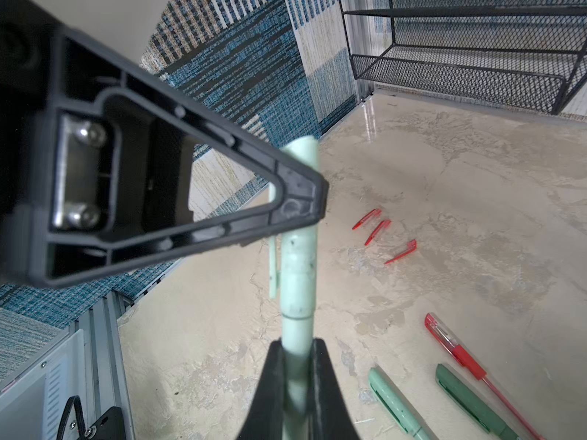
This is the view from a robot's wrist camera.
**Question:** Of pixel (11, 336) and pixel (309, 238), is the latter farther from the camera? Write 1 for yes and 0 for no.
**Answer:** 0

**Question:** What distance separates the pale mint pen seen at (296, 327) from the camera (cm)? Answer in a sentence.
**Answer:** The pale mint pen seen at (296, 327) lies at roughly 8.3 centimetres from the camera.

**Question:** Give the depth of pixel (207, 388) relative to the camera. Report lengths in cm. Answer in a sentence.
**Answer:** The depth of pixel (207, 388) is 32.0 centimetres.

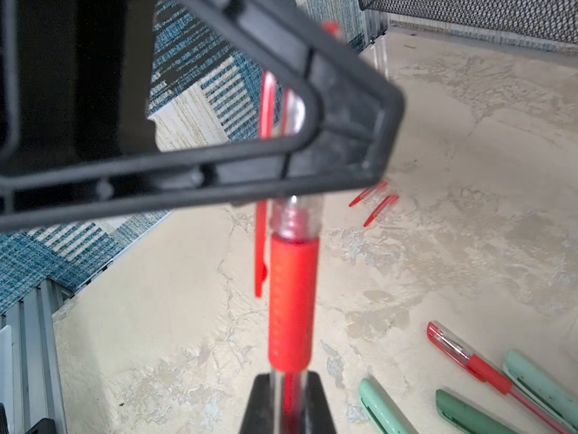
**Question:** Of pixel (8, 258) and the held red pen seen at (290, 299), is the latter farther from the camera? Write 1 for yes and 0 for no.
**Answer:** 0

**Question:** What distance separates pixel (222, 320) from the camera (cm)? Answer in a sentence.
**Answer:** Pixel (222, 320) lies at roughly 34.3 centimetres from the camera.

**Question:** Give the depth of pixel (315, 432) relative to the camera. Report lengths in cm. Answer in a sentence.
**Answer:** The depth of pixel (315, 432) is 7.0 centimetres.

